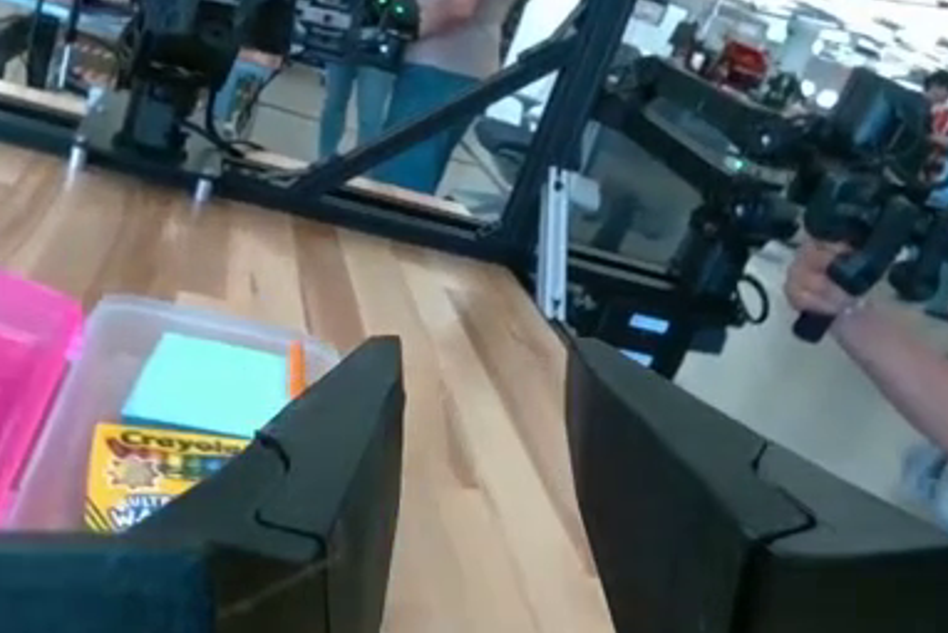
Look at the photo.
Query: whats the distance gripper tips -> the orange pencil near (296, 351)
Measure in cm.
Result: 33.6cm
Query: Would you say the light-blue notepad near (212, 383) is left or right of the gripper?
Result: left
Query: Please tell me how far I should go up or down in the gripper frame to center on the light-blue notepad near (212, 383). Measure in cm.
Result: 14.5cm down
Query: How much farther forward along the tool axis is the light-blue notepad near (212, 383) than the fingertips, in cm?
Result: 24.7cm
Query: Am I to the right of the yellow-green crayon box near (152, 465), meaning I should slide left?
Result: yes
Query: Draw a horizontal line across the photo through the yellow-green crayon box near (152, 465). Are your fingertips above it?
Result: yes
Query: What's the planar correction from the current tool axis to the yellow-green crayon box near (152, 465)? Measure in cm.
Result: 11.7cm to the left; 13.5cm down
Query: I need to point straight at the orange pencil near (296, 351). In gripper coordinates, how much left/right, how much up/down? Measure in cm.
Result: 8.1cm to the left; 15.0cm down
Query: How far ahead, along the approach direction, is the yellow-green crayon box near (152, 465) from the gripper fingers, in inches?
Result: 6.6in
